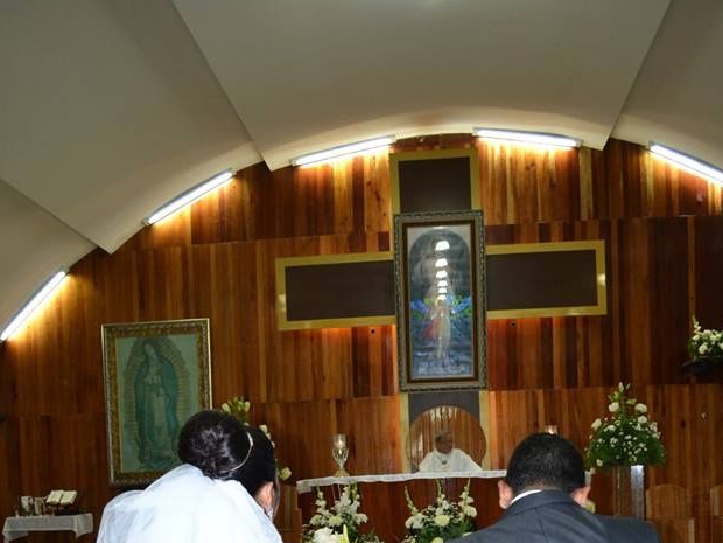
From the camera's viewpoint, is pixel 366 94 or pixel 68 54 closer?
pixel 68 54

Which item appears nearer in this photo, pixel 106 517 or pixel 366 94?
pixel 106 517

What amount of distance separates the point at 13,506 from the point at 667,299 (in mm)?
6949

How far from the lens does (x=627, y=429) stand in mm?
6835

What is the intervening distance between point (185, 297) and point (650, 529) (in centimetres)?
730

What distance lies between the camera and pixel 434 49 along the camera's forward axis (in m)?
6.54

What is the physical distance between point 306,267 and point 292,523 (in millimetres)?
2501

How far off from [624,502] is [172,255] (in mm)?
5138

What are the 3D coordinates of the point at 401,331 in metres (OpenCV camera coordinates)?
(0.40, 0.59, 8.82)

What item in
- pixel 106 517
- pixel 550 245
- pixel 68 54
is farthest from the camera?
pixel 550 245

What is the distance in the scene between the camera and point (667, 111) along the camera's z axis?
24.8 feet

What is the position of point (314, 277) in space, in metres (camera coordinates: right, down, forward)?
(-0.47, 0.06, 8.96)

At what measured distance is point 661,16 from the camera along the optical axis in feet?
18.7

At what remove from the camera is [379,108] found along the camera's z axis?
25.8 feet

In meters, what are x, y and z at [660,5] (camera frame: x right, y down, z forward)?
(1.86, -1.65, 5.55)

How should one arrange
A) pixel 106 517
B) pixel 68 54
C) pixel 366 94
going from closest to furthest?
pixel 106 517 < pixel 68 54 < pixel 366 94

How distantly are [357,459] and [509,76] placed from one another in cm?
403

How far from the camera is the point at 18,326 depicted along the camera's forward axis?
369 inches

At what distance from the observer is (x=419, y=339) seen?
8.82 meters

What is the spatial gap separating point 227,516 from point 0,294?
706 centimetres

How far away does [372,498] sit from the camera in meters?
8.89

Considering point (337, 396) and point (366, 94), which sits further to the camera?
point (337, 396)

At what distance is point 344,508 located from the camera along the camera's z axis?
5.32 m
